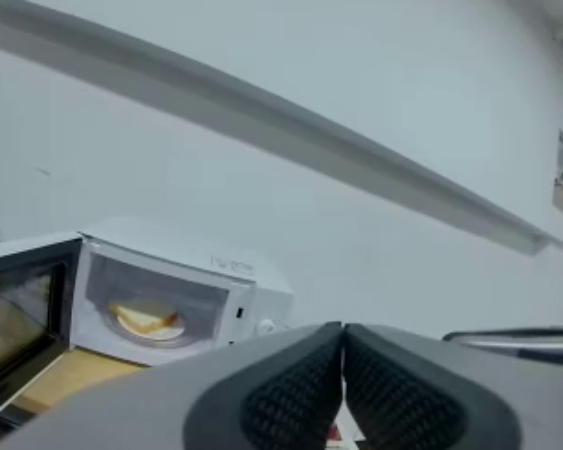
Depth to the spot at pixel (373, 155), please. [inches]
45.1 in
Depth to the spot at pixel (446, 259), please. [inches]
50.8 in
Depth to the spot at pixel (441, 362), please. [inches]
2.8 in
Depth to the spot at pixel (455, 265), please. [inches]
51.5 in
